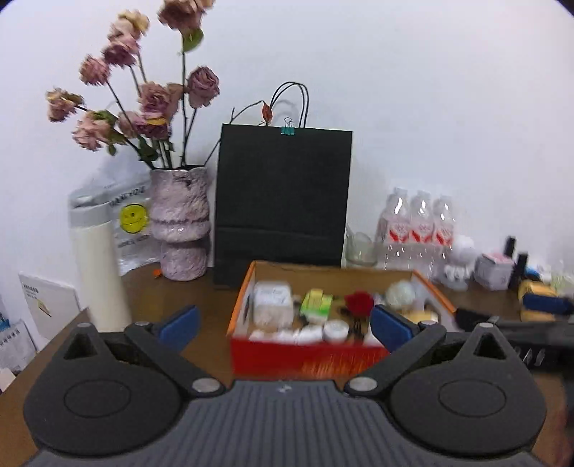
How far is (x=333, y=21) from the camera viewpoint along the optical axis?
453 millimetres

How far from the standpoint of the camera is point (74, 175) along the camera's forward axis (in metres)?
0.578

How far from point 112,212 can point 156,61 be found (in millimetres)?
381

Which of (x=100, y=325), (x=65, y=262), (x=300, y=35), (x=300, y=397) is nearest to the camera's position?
(x=300, y=397)

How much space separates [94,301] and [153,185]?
10.56 inches

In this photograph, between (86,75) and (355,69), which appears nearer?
(86,75)

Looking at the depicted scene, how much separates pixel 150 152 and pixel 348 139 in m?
0.371

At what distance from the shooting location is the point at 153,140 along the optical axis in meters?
0.432

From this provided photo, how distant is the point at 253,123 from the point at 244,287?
318mm

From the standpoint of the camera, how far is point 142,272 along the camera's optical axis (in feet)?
1.840

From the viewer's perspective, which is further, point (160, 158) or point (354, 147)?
point (354, 147)

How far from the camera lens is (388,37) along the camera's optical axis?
1.503 ft

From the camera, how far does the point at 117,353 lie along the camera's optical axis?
0.251 ft

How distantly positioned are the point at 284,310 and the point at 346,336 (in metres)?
0.106

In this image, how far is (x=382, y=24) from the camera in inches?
17.59

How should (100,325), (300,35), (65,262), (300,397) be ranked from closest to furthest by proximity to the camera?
(300,397), (100,325), (300,35), (65,262)

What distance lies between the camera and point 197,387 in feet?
0.188

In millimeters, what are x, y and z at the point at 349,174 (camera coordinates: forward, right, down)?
(461, 114, -118)

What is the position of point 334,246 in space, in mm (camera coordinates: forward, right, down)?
(501, 92, 11)

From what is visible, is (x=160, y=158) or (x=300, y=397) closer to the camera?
(x=300, y=397)

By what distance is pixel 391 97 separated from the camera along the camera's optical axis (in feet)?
1.669

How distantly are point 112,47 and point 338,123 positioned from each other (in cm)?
46.7

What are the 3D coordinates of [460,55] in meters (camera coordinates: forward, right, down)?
(0.452, 0.447, -0.474)
